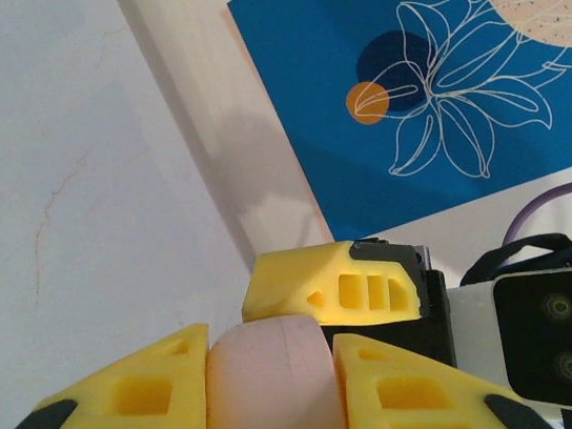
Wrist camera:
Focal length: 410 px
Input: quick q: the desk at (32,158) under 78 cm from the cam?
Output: Yes.
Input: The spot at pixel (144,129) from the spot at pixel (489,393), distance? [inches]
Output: That's roughly 21.4 in.
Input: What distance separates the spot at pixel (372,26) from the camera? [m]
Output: About 0.565 m.
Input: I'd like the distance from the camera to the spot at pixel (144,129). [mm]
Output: The spot at pixel (144,129) sits about 545 mm away.
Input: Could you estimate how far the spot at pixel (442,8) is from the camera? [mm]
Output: The spot at pixel (442,8) sits about 535 mm away.
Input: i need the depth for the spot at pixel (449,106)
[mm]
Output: 569 mm, roughly.
